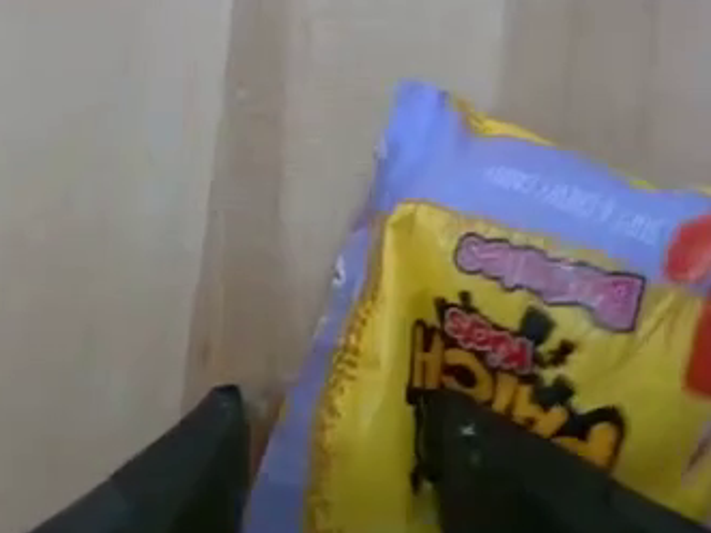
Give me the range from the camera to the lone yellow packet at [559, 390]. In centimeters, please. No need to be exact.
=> 9 cm
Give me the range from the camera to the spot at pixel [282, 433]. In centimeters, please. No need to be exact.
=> 9 cm
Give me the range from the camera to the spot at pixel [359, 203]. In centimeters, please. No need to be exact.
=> 11 cm
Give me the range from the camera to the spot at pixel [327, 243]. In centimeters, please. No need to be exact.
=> 11 cm
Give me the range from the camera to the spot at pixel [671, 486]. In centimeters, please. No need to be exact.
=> 9 cm
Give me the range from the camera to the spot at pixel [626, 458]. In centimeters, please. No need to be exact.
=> 9 cm
